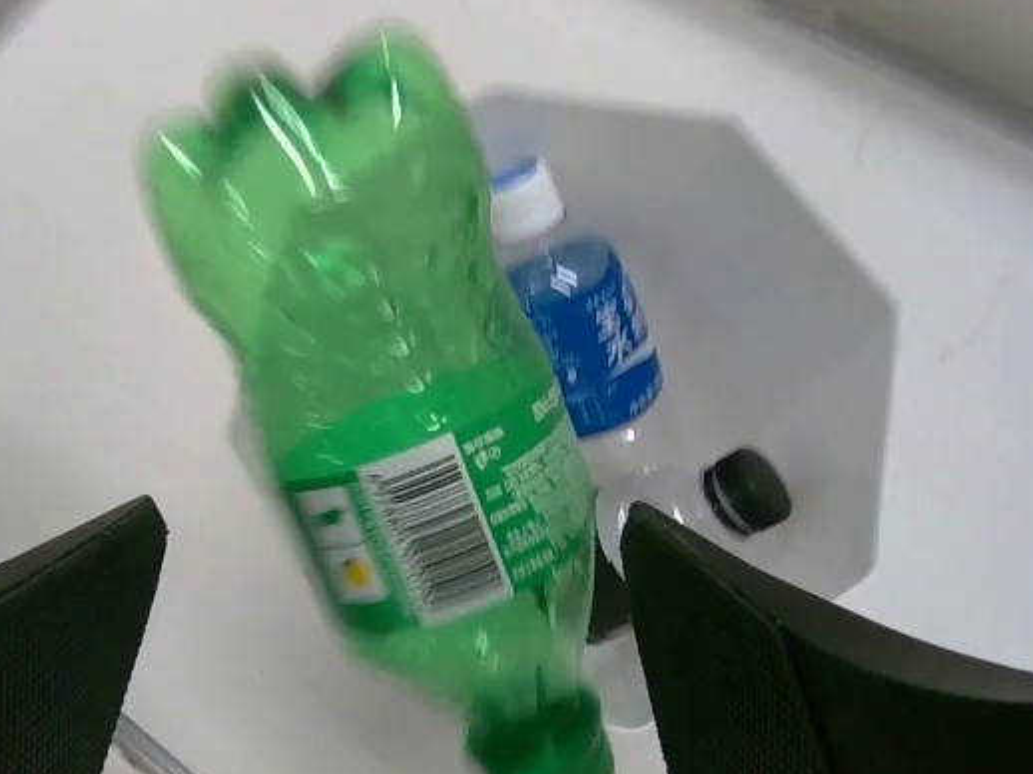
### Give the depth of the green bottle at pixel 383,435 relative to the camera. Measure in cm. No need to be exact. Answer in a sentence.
The z-distance from the camera to the green bottle at pixel 383,435 is 17 cm.

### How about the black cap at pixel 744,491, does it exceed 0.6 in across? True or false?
true

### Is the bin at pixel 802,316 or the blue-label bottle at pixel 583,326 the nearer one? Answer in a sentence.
In the depth comparison of the bin at pixel 802,316 and the blue-label bottle at pixel 583,326, the closer one is the bin.

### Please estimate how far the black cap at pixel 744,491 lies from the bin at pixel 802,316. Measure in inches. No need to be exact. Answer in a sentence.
The distance separating the black cap at pixel 744,491 and the bin at pixel 802,316 is roughly 3 in.

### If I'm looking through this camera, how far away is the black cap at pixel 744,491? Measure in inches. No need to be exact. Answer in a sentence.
The camera sees the black cap at pixel 744,491 at a depth of 12 in.

